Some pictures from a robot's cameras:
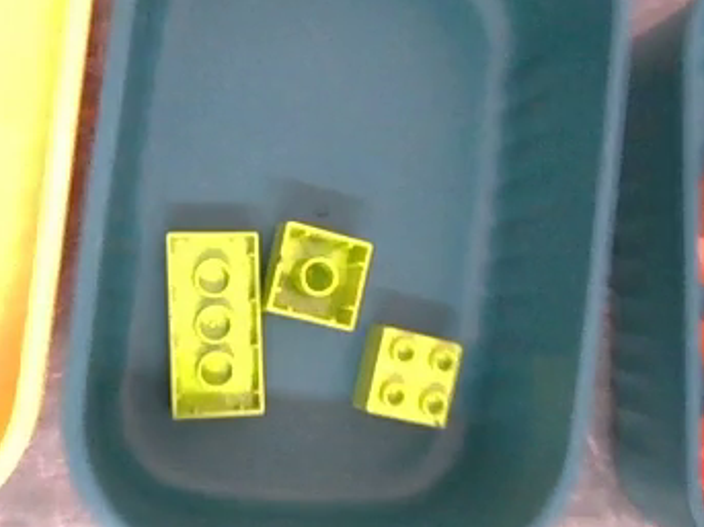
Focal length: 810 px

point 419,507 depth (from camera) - 11.8 in
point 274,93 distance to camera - 11.9 in
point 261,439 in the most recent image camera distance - 11.6 in
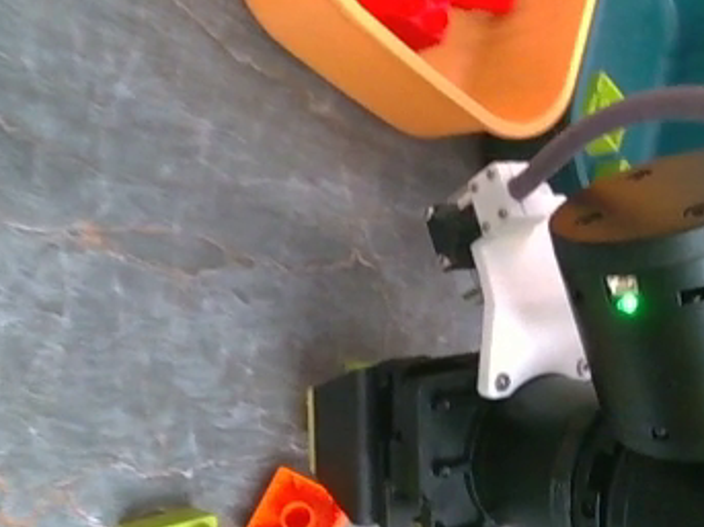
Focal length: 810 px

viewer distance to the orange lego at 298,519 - 12.5 in
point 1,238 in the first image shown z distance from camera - 10.6 in
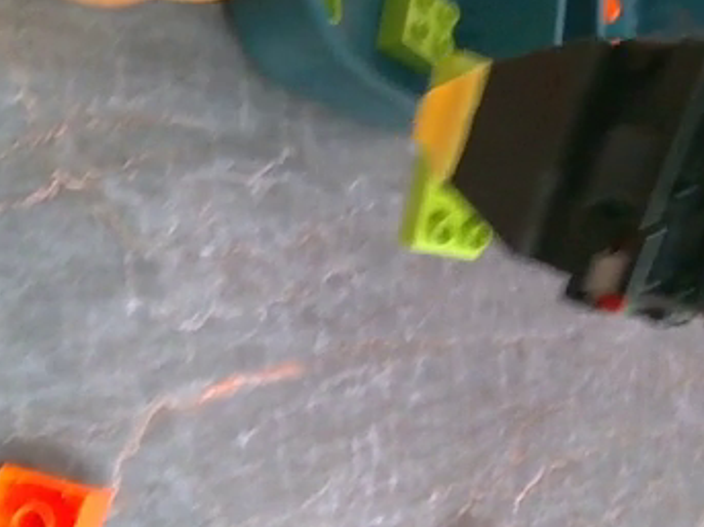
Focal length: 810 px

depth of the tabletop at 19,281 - 11.0 in
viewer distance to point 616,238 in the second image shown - 6.9 in
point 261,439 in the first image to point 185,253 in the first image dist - 2.9 in
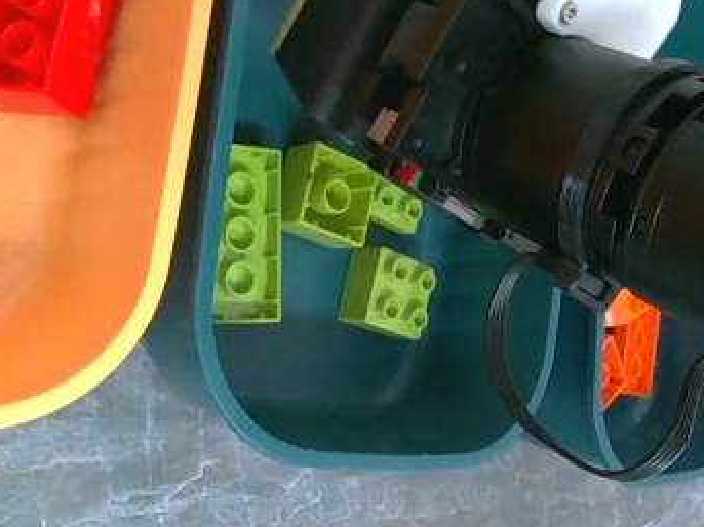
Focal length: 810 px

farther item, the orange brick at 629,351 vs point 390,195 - the orange brick at 629,351
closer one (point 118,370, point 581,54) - point 581,54
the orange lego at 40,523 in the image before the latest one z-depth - 10.2 in
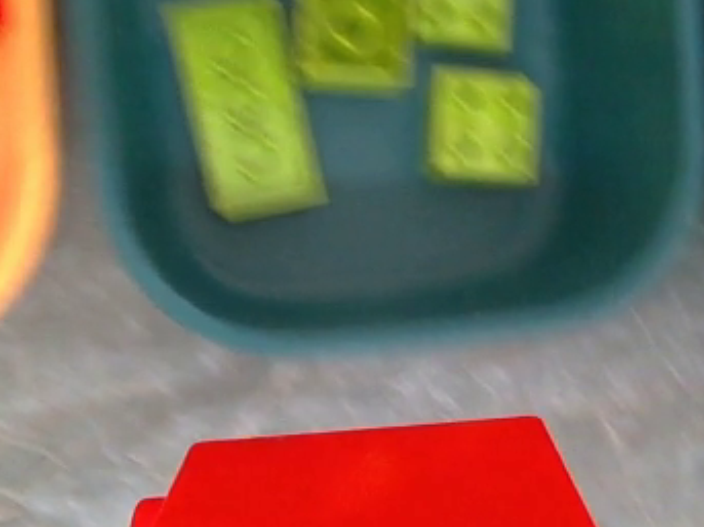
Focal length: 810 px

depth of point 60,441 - 9.9 in
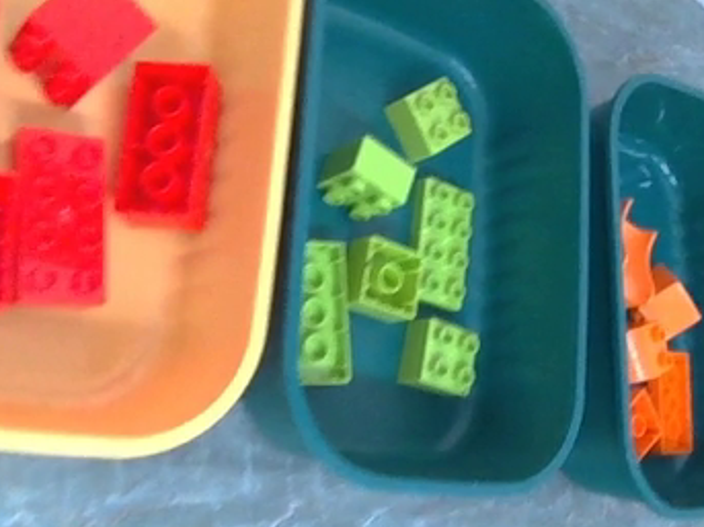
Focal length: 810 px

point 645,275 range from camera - 18.9 in
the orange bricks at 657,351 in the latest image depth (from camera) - 18.7 in
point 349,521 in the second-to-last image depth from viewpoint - 2.6 in
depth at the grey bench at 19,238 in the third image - 11.0 in
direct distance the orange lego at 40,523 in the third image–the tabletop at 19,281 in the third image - 3.2 in
